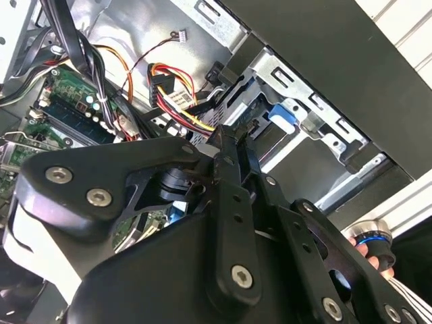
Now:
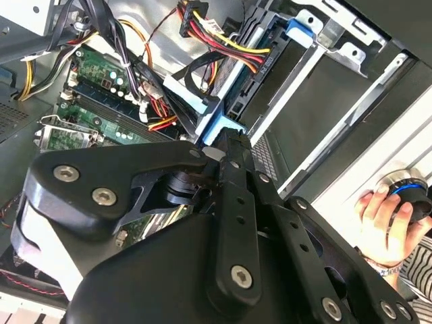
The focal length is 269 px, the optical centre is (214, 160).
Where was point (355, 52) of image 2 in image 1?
[336, 142]
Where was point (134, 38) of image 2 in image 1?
[117, 66]
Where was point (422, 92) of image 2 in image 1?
[396, 192]
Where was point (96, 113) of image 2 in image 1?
[67, 134]
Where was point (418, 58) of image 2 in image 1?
[396, 162]
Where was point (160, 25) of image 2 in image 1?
[146, 54]
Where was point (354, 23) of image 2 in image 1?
[337, 122]
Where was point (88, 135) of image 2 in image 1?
hidden
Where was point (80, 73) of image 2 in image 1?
[54, 91]
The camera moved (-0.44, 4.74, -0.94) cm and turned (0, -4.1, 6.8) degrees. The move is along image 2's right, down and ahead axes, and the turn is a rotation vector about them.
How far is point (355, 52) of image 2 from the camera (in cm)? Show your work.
Same point in image 1: (336, 142)
Lens distortion: small
Without the rotation = (336, 142) rotated by (0, 4.1, -6.8) degrees = (357, 125)
Parallax in y = 125 - 52 = 73 px
Pixels from centre = 125 - 160 = -35 px
Depth = (focal length × move down - pixels from centre × move ahead) / parallax = (269 × 4.74 - (-35) × (-0.94)) / 73 = (1275.06 - 32.9) / 73 = 1242.16 / 73 = 17.0 cm
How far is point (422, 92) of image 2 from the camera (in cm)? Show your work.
Same point in image 1: (396, 192)
Lens distortion: small
Without the rotation = (396, 192) rotated by (0, 4.1, -6.8) degrees = (428, 170)
Parallax in y = 170 - 92 = 78 px
Pixels from centre = 170 - 160 = 10 px
Depth = (focal length × move down - pixels from centre × move ahead) / parallax = (269 × 4.74 - 10 × (-0.94)) / 78 = (1275.06 - (-9.4)) / 78 = 1284.46 / 78 = 16.5 cm
